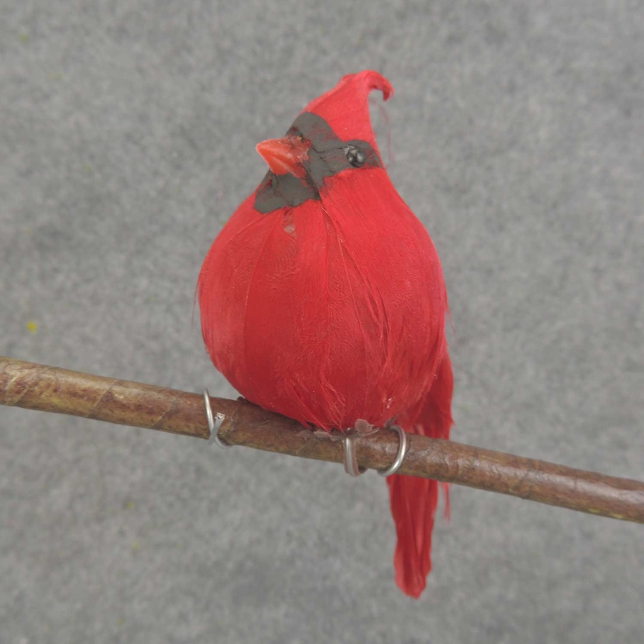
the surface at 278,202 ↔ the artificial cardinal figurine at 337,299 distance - 0.029m.
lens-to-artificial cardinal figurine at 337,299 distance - 0.205m.
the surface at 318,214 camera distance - 0.209m.
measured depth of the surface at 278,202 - 0.214m.
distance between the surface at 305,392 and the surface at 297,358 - 0.009m.
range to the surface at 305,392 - 0.210m.
